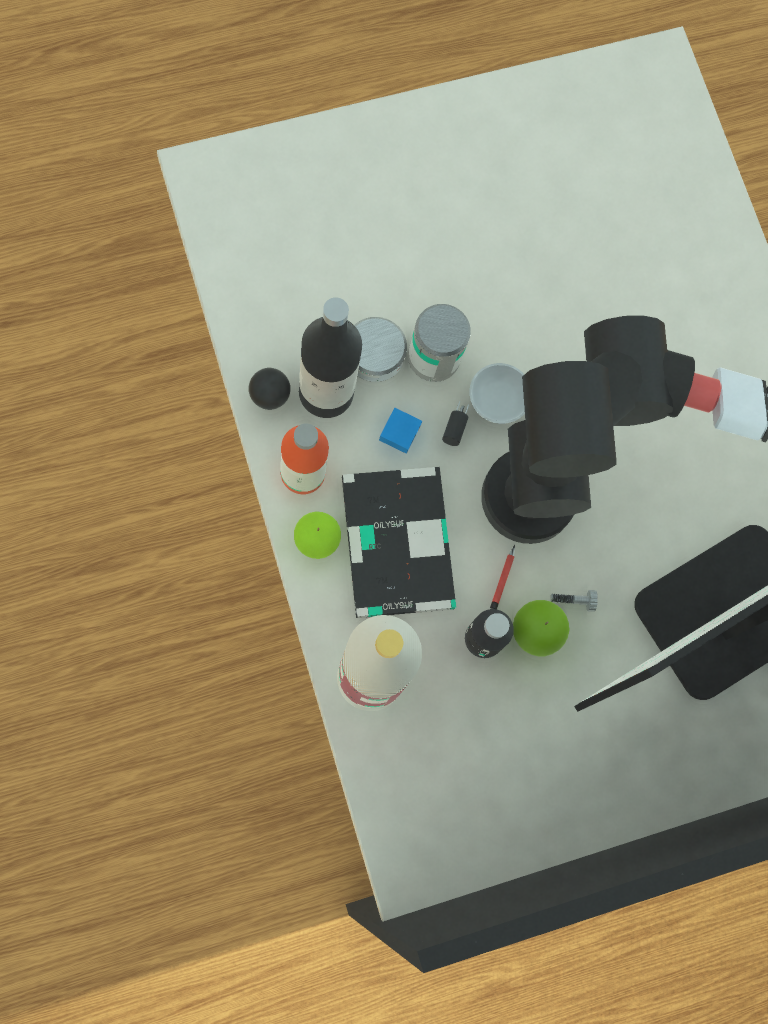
Find the real distance, not the image one, between the pen seen at 503,579 and the bottle seen at 329,361.

Looks like 0.39 metres.

please estimate depth for the bottle seen at 329,361

I'd say 1.73 metres.

Work out how far point 74,822 is from point 242,691.

It comes to 0.37 metres.

How far is the can seen at 438,342 from me, looking through this camera?

It's about 1.85 metres away.

Need the farther of point 242,691 and the book seen at 398,542 from the camera.

The more distant is point 242,691.

